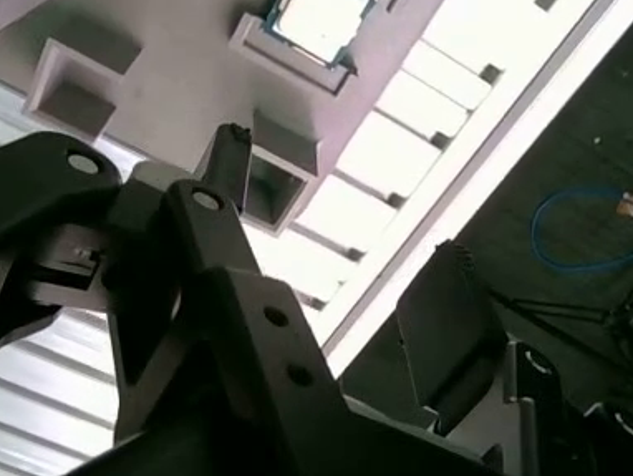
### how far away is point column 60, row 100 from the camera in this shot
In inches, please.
11.4

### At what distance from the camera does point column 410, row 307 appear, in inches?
6.1

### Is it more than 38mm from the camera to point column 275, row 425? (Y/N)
Y

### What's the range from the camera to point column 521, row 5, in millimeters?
304

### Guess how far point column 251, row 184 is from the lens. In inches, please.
13.1

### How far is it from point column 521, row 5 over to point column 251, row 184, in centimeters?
15.2

